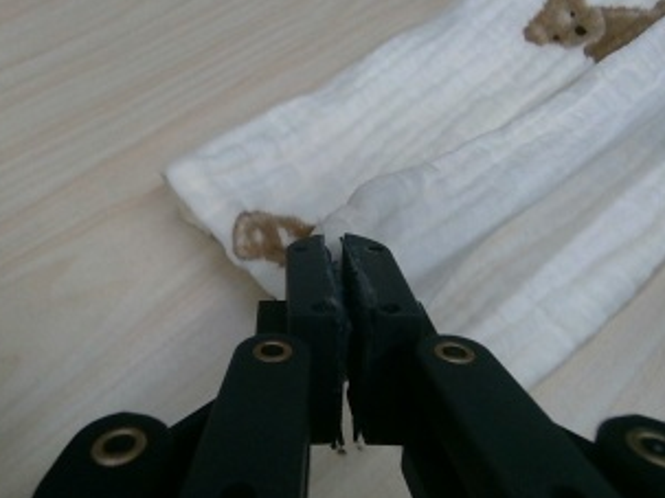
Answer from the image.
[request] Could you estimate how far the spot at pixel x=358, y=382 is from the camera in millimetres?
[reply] The spot at pixel x=358, y=382 lies at roughly 83 mm from the camera.
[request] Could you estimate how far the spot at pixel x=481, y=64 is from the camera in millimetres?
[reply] The spot at pixel x=481, y=64 lies at roughly 210 mm from the camera.
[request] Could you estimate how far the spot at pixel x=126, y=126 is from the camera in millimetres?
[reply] The spot at pixel x=126, y=126 lies at roughly 195 mm from the camera.
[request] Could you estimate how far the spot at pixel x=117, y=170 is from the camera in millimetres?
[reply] The spot at pixel x=117, y=170 lies at roughly 184 mm from the camera.
